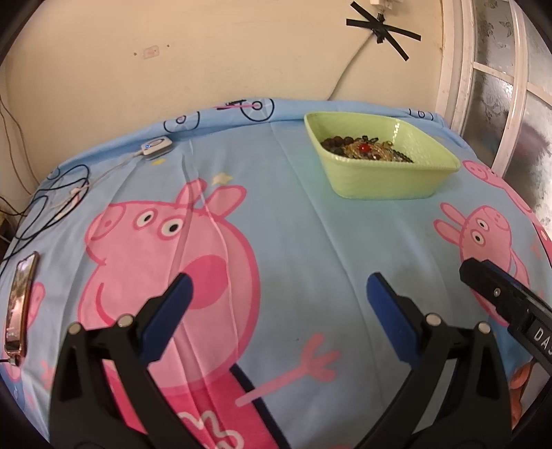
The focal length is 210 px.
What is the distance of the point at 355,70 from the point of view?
1.234 feet

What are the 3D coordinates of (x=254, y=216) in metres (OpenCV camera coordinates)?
(-0.022, -0.003, 0.198)

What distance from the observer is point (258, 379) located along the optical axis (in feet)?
0.32

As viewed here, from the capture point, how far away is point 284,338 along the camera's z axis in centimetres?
11.6

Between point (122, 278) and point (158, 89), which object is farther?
point (158, 89)

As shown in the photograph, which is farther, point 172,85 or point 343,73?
point 343,73

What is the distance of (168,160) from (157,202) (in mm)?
115

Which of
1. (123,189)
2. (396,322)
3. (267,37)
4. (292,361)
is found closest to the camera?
(396,322)

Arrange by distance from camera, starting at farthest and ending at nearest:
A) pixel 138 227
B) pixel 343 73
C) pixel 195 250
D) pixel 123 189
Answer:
pixel 343 73 > pixel 123 189 > pixel 138 227 > pixel 195 250

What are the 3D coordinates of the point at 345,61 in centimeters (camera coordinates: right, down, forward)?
(14.8, -35.0, 35.9)

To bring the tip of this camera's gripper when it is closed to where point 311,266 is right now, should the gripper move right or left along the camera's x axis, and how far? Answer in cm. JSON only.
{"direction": "right", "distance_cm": 2.5}

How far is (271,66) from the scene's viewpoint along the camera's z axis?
353 millimetres

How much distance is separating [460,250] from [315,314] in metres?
0.16

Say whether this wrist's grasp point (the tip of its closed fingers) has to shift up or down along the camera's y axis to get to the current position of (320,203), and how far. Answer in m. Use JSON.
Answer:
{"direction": "up", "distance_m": 0.051}

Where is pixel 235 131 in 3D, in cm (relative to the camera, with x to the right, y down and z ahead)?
(-8.0, -16.3, 36.8)

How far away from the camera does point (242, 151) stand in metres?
0.30

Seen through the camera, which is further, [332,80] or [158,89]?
[332,80]

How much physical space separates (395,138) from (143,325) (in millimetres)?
363

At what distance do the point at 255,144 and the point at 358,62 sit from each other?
0.33 m

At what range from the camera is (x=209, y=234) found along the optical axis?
0.18 meters

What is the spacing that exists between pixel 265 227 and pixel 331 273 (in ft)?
0.23

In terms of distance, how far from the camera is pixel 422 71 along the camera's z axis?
37.4 centimetres

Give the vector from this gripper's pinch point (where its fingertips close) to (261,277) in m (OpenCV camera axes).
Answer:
(-0.012, 0.007, 0.019)

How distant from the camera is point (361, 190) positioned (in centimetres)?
19.6

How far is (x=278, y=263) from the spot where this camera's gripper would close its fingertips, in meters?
0.03

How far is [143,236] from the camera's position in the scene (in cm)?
18.3
